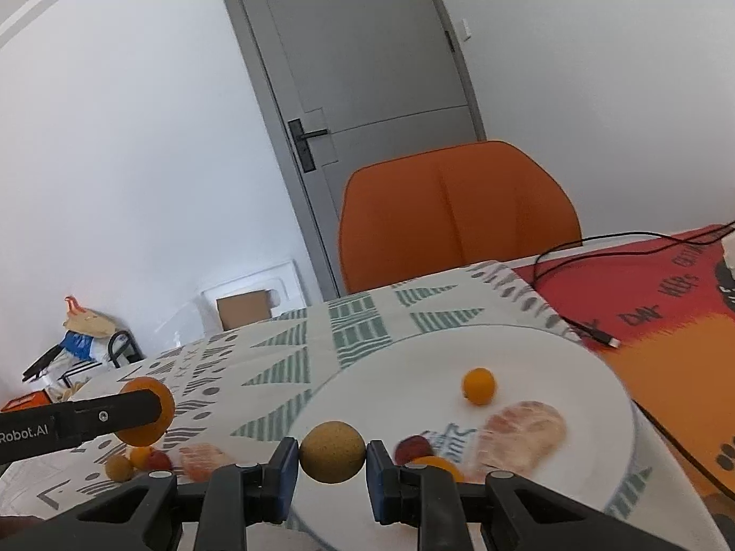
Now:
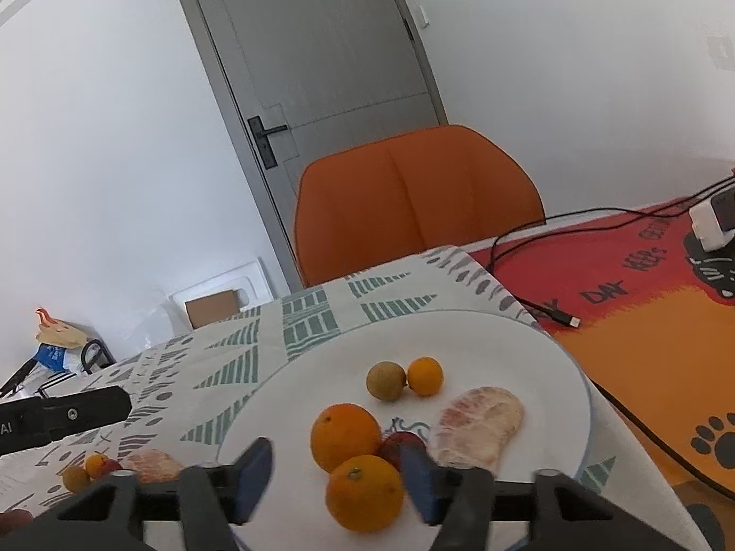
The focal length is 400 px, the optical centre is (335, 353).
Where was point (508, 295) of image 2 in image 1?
[554, 313]
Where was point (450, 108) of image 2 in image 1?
[488, 121]
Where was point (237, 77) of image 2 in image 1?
[279, 79]
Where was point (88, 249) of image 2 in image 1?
[122, 240]
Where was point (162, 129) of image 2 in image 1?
[202, 127]
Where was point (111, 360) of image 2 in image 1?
[138, 353]
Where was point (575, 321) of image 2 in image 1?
[614, 342]
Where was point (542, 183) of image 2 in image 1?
[577, 202]
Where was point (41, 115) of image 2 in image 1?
[80, 105]
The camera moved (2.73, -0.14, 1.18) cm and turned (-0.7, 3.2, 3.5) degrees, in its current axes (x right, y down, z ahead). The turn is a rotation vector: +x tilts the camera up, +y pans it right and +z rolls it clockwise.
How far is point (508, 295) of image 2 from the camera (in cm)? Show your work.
Match in image 1: (554, 313)
Lens distortion: too large to triangulate
Estimated depth ≈ 30.5 cm
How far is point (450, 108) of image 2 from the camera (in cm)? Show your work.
Match in image 1: (488, 121)
Lens distortion: too large to triangulate
Estimated depth ≈ 135.1 cm
